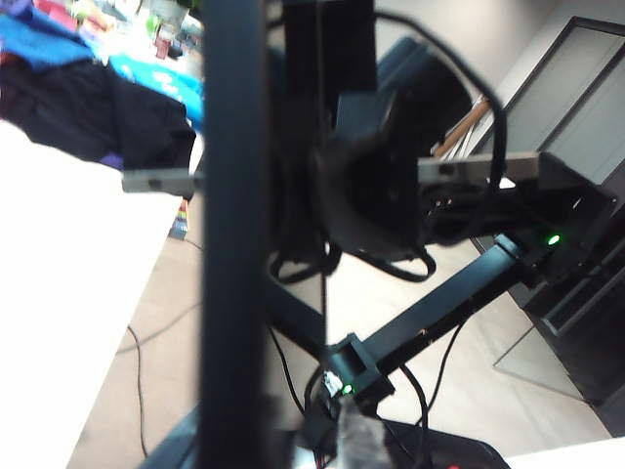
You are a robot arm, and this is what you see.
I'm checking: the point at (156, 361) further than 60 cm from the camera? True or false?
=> true
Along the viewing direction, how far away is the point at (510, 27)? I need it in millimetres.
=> About 4611 mm from the camera.
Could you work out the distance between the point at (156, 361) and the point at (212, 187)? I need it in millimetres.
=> 1585 mm
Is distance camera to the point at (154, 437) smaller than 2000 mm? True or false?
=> true
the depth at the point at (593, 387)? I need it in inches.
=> I'd say 124.3 in.
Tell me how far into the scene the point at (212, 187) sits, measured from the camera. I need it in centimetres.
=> Roughly 6.6 cm from the viewpoint.
